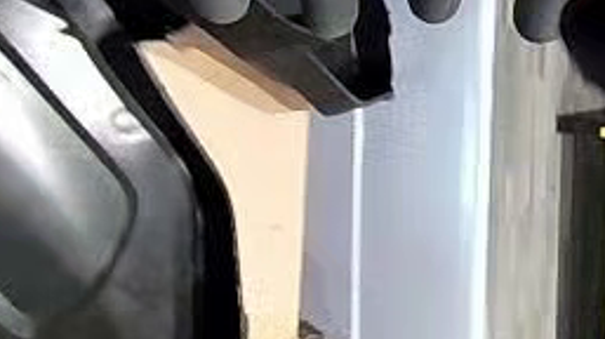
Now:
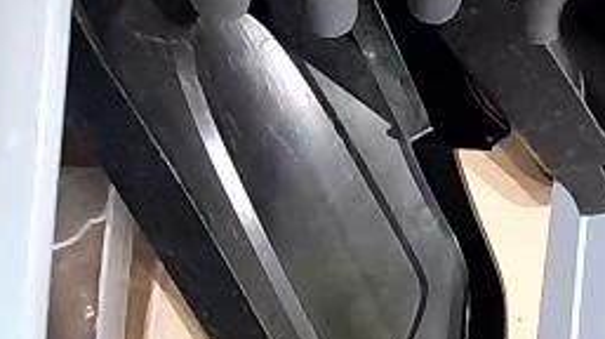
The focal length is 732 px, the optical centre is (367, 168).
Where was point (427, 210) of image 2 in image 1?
[129, 116]
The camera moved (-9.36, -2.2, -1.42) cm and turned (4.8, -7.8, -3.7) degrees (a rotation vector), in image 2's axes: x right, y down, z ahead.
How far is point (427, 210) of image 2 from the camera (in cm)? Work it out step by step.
Same point in image 1: (129, 116)
Lens distortion: small
Corrected for the turn = (129, 116) rotated by (-4.8, 7.8, 3.7) degrees = (237, 167)
Parallax in x = 237 − 427 = -190 px
Pixels from centre = 237 − 367 = -130 px
Depth = (focal length × move right − pixels from centre × move ahead) / parallax = (732 × (-9.36) − (-130) × (-1.42)) / (-190) = (-6851.52 − 184.6) / (-190) = -7036.12 / (-190) = 37.0 cm
